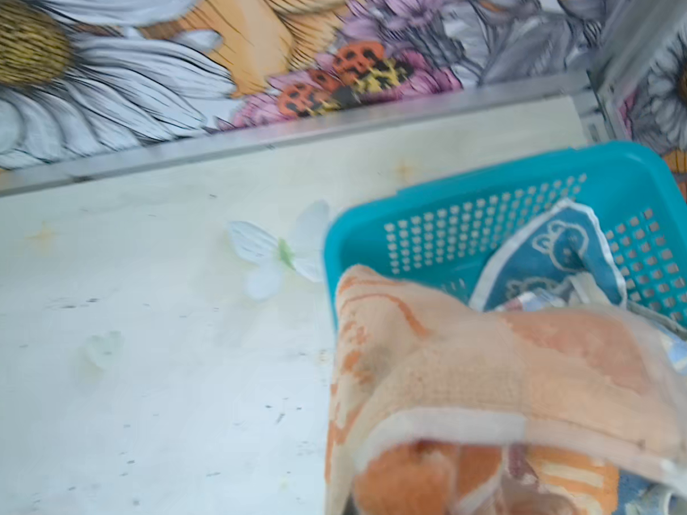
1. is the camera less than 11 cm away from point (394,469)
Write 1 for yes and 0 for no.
1
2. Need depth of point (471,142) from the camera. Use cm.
approx. 39.5 cm
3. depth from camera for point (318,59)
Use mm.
approx. 379 mm
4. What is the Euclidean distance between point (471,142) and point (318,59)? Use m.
approx. 0.176 m
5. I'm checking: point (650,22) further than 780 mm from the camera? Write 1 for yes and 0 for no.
0
